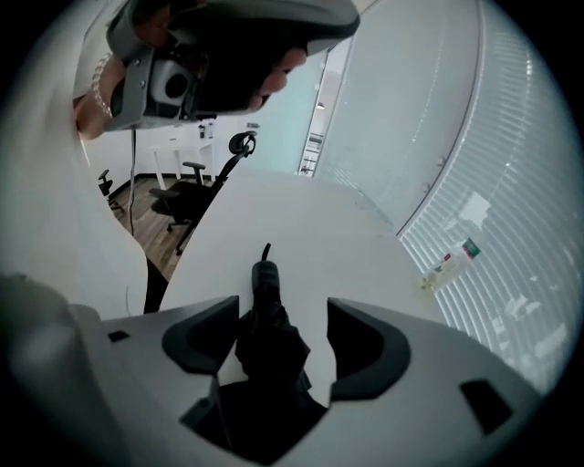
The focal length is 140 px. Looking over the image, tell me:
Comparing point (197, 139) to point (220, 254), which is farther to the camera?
point (197, 139)

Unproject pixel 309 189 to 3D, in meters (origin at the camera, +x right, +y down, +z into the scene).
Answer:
(0.071, -0.168, 0.518)

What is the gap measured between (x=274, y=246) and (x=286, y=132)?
6.939ft

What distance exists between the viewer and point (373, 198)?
60.2 cm

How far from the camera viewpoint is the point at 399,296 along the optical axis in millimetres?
247

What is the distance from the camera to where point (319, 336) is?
0.17 metres

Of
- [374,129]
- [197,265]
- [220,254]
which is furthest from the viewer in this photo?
[374,129]

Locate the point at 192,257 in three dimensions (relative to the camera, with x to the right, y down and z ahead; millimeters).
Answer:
(-177, 45, 213)

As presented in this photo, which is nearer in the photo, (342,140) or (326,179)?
(342,140)

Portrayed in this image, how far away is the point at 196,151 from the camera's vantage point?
1.05 metres

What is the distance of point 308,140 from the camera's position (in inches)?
76.46

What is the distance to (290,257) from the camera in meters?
0.27

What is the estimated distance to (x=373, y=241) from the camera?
0.37m

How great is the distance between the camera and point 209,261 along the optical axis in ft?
0.71

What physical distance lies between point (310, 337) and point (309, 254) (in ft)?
0.50

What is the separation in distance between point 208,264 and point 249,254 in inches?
2.97

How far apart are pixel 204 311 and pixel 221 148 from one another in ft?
6.10
